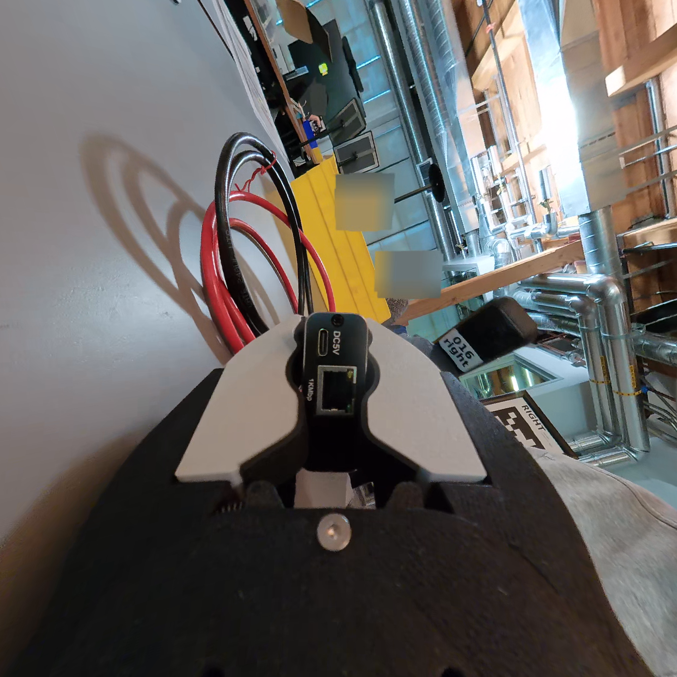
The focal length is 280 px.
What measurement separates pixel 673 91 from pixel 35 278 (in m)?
3.862

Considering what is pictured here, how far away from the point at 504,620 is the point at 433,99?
6155 mm

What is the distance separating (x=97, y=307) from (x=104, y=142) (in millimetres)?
79

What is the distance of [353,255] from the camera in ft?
1.571

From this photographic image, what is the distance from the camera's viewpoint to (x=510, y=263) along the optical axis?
12.744 feet

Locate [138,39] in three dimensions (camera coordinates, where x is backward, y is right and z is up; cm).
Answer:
(-17.7, -12.5, 18.6)

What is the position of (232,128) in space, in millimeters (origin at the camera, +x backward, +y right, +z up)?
(-319, -119, 236)

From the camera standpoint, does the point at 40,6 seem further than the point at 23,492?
Yes

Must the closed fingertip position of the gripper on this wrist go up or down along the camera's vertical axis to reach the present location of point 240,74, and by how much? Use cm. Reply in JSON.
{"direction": "up", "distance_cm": 44.5}

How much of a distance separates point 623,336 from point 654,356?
0.303m

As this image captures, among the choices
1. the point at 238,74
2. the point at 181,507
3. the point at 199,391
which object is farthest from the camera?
the point at 238,74

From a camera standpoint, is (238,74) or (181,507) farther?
(238,74)

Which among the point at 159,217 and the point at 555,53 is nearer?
the point at 159,217

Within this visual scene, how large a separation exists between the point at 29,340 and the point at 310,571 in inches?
3.29

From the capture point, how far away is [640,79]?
2121mm

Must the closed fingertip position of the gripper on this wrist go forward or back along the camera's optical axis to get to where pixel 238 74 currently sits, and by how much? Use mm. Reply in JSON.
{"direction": "forward", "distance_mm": 333}

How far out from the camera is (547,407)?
9.762ft

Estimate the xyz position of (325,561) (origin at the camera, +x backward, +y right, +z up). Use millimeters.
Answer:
(-46, -2, -36)

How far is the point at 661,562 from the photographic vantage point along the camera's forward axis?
274 millimetres

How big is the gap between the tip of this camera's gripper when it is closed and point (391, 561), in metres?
0.109

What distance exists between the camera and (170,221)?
144mm

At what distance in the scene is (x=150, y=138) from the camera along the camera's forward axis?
15.2cm

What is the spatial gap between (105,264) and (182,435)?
0.228 feet

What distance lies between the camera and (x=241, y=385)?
3.43 inches

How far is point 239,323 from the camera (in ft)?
0.516

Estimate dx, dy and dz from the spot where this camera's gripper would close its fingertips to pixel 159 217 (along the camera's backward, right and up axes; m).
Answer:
(0.009, -0.084, 0.048)

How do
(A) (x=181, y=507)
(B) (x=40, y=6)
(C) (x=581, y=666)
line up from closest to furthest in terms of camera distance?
(C) (x=581, y=666), (A) (x=181, y=507), (B) (x=40, y=6)
